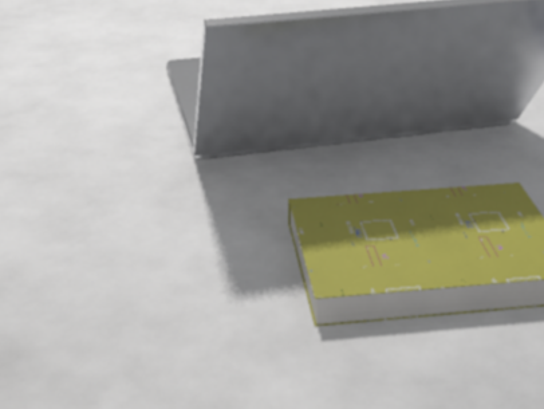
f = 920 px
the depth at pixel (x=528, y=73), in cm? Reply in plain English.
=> Estimated at 89 centimetres.
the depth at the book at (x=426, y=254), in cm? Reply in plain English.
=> Estimated at 74 centimetres.
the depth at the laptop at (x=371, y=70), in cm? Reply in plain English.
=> Estimated at 83 centimetres.
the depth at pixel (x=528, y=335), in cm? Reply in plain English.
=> Estimated at 69 centimetres.
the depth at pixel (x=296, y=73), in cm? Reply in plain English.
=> Estimated at 81 centimetres.
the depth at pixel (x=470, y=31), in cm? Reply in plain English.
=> Estimated at 81 centimetres.
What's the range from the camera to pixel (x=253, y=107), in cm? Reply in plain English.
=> The depth is 86 centimetres.
